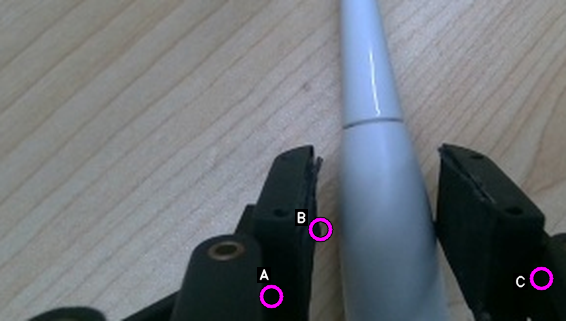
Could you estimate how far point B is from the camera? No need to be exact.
About 117 millimeters.
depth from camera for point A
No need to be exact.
About 76 millimeters.
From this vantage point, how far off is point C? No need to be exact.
About 63 millimeters.
